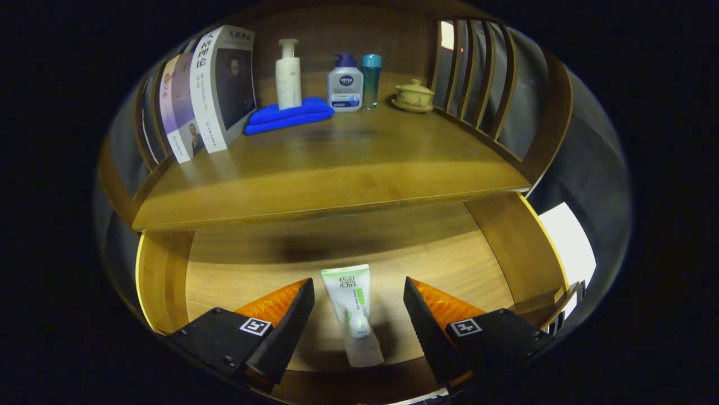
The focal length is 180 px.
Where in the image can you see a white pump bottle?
(288, 73)

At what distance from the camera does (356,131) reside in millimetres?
219

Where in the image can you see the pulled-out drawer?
(168, 280)

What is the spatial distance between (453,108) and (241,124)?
0.41 metres

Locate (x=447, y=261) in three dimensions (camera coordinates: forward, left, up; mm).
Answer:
(215, -110, -78)

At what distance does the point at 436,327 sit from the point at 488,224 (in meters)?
0.23

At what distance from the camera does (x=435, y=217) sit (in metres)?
0.27

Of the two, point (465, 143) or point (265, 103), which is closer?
point (465, 143)

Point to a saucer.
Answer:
(413, 108)

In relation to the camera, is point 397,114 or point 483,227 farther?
point 397,114

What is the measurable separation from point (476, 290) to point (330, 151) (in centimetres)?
26.0

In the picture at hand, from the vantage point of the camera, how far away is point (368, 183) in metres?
0.14

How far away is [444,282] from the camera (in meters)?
0.20

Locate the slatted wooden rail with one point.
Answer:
[477, 79]

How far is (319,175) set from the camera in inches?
5.84

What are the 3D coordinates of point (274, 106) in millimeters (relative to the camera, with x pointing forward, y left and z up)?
(267, 169, 227)

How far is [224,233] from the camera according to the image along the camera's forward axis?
0.711 feet

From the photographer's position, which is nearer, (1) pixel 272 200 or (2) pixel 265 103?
(1) pixel 272 200

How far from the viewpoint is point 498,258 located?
0.21 metres

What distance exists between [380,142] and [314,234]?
0.511 ft

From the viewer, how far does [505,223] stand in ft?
0.66

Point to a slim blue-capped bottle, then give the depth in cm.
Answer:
(370, 81), 25.2 cm

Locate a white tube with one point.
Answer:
[354, 315]
